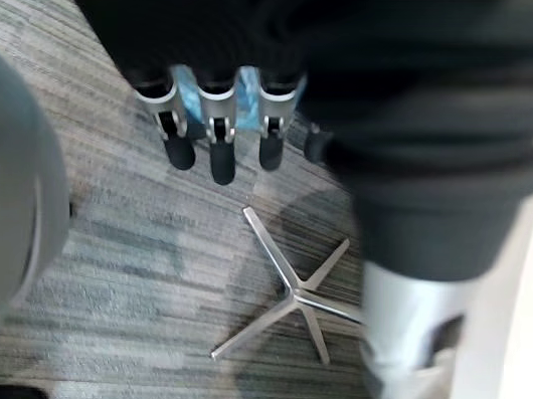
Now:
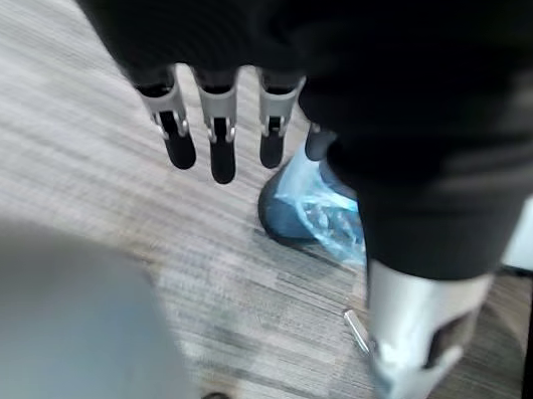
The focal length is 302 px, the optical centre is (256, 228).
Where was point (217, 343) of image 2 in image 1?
[98, 239]
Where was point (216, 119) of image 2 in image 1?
on the gripper
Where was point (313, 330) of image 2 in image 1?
[210, 227]
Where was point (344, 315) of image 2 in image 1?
[243, 212]
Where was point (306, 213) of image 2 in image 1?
hidden
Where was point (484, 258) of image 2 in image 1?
on the gripper
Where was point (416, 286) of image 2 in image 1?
on the gripper
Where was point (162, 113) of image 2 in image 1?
on the gripper
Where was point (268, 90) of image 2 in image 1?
on the gripper
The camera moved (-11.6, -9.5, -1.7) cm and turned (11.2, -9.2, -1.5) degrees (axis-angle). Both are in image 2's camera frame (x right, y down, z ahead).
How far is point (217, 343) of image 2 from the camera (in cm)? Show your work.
In image 1: (98, 239)
Lens distortion: small
Without the rotation = (98, 239) rotated by (-11.2, 9.2, 1.5) degrees = (152, 293)
Shift in x = 152 - 217 = -65 px
Pixels from centre = 152 - 256 = -104 px
Depth = (focal length × move right - pixels from centre × move ahead) / shift = (302 × (-11.6) - (-104) × (-1.7)) / (-65) = (-3503.2 - 176.8) / (-65) = -3680 / (-65) = 56.6 cm
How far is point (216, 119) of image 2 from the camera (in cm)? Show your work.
In image 1: it moves with the camera, so can't triangulate
Depth by eye ≈ 14.0 cm
